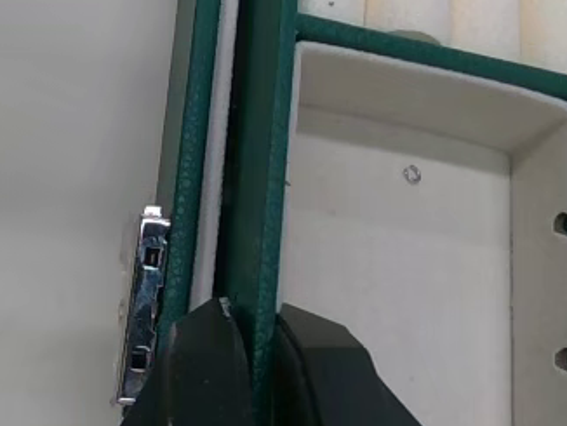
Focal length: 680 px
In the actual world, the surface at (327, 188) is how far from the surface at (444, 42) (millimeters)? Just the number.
32
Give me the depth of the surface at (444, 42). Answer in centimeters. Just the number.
12.4
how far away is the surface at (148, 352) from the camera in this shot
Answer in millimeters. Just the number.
101
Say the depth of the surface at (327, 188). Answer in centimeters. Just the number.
12.4
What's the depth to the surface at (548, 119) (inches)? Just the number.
5.1
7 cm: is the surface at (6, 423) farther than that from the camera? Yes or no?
yes
